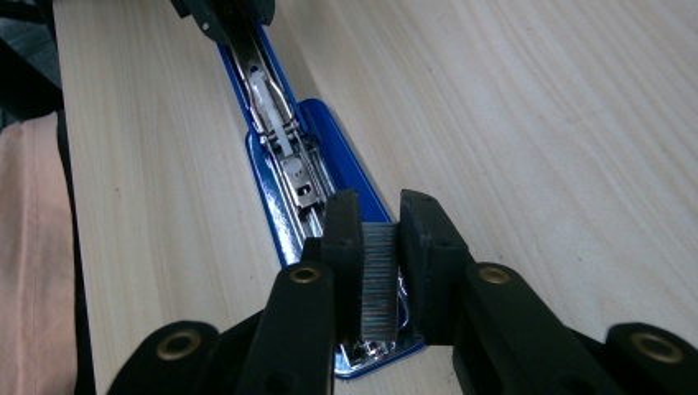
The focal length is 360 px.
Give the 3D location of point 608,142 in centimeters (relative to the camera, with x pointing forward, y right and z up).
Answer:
(16.5, 12.1, 2.6)

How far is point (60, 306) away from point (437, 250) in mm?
218

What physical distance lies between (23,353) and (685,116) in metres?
0.340

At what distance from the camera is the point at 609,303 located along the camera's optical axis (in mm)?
148

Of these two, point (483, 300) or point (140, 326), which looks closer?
point (483, 300)

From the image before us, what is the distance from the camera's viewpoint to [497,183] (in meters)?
0.170

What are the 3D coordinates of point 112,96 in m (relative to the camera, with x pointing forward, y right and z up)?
(0.232, -0.154, 0.066)

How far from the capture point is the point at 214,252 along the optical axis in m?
0.189

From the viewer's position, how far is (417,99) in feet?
0.623

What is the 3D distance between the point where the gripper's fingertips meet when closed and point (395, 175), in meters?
0.072

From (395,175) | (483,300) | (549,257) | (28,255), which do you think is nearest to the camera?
(483,300)

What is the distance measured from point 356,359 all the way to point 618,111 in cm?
16.5

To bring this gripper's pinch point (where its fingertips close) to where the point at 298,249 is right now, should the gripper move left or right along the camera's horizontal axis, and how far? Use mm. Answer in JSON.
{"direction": "left", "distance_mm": 32}

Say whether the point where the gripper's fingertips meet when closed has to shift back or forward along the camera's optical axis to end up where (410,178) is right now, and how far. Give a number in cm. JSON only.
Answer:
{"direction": "forward", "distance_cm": 6.7}

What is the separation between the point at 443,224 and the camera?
0.083 meters

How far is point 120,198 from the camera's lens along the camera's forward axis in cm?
21.0

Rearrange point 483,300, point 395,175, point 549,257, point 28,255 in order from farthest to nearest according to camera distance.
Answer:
point 28,255, point 395,175, point 549,257, point 483,300

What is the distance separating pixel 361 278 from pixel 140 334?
0.540 feet

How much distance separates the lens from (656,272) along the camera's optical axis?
14.8 cm

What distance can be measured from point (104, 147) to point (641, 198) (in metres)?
0.291

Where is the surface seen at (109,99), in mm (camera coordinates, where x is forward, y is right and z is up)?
(232, -156, 64)

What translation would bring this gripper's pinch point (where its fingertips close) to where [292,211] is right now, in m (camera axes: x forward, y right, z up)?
(0.048, -0.034, 0.000)

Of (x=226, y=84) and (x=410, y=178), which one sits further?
(x=226, y=84)

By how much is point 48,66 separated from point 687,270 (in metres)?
1.453

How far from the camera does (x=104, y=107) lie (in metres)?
0.231

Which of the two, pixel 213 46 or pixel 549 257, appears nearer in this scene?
pixel 549 257

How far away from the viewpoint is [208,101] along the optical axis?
21.6 cm
